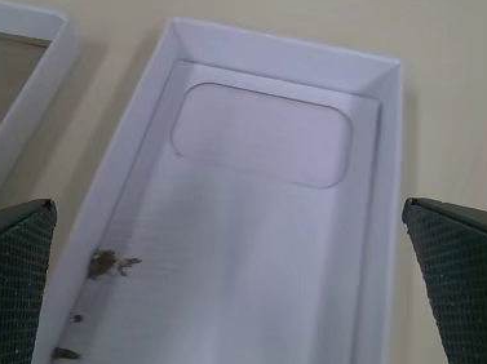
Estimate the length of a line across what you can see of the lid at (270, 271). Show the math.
Physical span ≈ 11.0 cm
Edge pixels: (63, 252), (393, 283)
Apparent span = √((393 - 63)² + (283 - 252)²) = 331 px
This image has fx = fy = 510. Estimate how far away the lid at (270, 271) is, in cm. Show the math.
Distance from the camera = focal length × physical span / apparent span = 510 × 11.0 / 331 = 16.9 cm
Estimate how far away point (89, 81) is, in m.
0.233
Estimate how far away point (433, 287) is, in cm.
9.2
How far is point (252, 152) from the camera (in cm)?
20.7
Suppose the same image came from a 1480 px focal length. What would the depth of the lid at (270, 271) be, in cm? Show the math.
Distance from the camera = focal length × physical span / apparent span = 1480 × 11.0 / 331 = 49.2 cm
